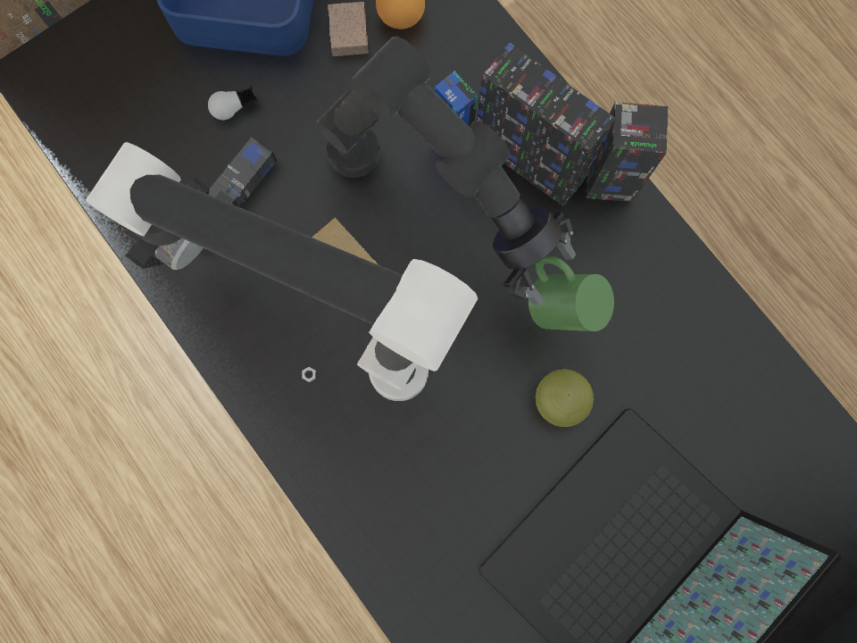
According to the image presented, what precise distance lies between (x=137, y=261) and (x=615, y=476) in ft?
2.344

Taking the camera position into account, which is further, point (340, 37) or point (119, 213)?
point (340, 37)

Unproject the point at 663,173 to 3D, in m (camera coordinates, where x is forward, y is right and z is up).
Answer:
(2.302, 0.638, 0.401)

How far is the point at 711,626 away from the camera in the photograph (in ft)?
3.545

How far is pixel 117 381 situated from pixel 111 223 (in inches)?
39.14

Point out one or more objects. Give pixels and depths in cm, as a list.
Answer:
- bulb (229, 103): 130.6 cm
- mug (571, 299): 106.1 cm

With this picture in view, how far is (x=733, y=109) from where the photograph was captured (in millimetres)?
2336

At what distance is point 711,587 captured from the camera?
1.134 m

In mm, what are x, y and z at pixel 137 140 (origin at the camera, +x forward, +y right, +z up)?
(1334, -457, 284)

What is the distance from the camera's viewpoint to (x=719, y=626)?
1069 millimetres

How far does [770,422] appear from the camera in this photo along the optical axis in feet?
4.089

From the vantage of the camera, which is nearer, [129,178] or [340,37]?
[129,178]

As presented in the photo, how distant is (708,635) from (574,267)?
1.781ft

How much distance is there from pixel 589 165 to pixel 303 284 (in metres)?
0.618

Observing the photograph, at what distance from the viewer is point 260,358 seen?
126.8 centimetres

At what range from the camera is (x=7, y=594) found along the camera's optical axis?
2.100 m

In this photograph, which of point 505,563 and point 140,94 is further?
point 140,94

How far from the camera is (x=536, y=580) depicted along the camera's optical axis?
119.4 cm
